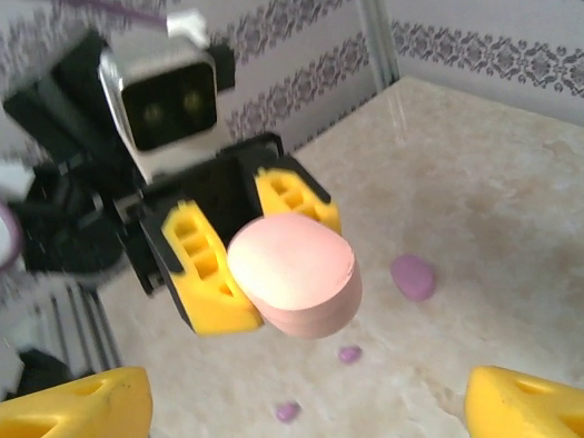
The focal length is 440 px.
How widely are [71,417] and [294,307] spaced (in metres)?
0.09

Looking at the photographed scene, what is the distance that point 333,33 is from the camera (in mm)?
836

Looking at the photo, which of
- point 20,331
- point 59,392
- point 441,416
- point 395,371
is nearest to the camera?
point 59,392

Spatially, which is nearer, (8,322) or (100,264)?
(100,264)

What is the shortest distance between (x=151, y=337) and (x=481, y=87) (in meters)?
0.67

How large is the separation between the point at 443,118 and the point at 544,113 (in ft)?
0.51

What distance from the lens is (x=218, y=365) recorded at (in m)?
0.54

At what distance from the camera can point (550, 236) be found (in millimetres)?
506

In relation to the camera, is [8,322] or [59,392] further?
[8,322]

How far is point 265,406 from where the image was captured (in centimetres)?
48.3

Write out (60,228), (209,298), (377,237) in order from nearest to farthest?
(209,298)
(60,228)
(377,237)

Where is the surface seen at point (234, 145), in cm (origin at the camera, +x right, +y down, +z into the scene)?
(-3.2, -4.1, 24.6)

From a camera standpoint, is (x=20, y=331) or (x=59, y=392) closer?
(x=59, y=392)

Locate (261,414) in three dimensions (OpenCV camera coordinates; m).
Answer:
(-0.033, 0.215, 0.478)

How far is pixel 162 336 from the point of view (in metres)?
0.61

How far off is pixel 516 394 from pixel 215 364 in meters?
0.51

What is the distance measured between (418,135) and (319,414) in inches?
18.95

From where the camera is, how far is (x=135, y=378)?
8.7 centimetres

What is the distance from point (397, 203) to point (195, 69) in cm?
49.1

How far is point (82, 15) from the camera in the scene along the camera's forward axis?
61.8 cm

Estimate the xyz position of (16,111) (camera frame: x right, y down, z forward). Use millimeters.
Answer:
(-157, -61, 253)

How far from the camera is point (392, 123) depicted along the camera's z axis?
0.78 metres

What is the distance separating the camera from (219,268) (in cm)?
18.2
